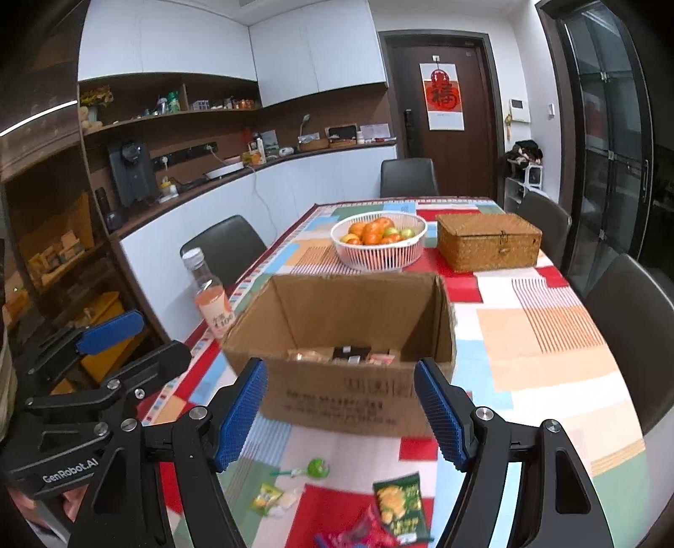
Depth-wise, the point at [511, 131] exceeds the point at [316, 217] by 48 cm.
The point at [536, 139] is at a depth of 144 cm.
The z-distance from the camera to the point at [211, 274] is 44 cm.
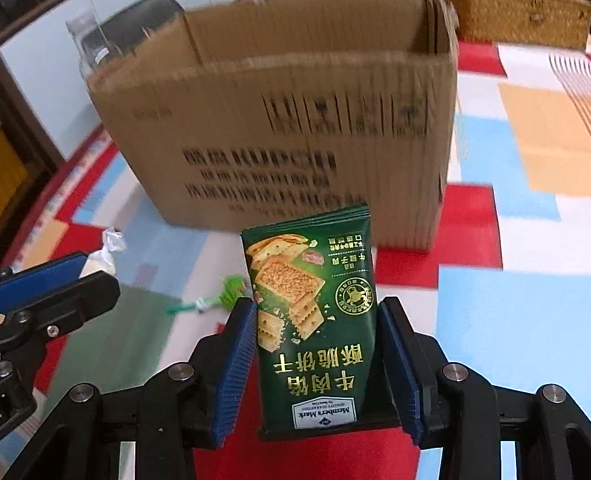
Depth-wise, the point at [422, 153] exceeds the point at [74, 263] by 3 cm.
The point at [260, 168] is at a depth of 21 cm.
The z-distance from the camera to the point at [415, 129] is 16 cm.
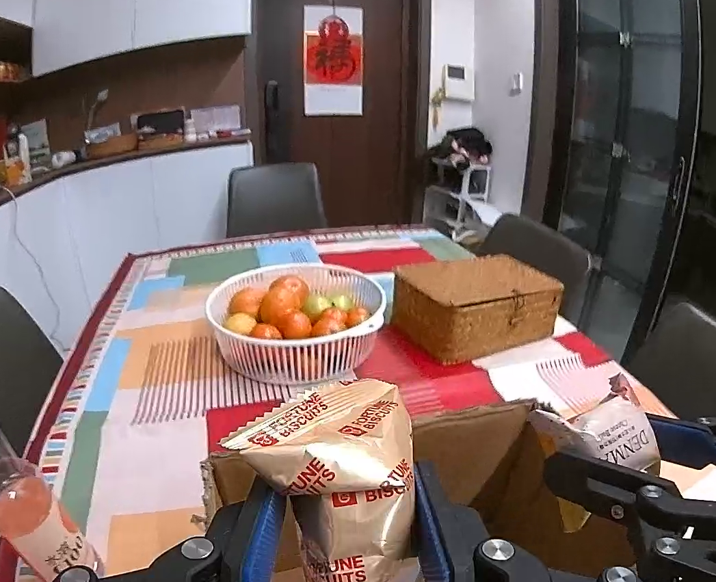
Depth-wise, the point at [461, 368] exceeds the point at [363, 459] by 48 cm.
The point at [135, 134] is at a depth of 174 cm.
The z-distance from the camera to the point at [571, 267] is 79 cm.
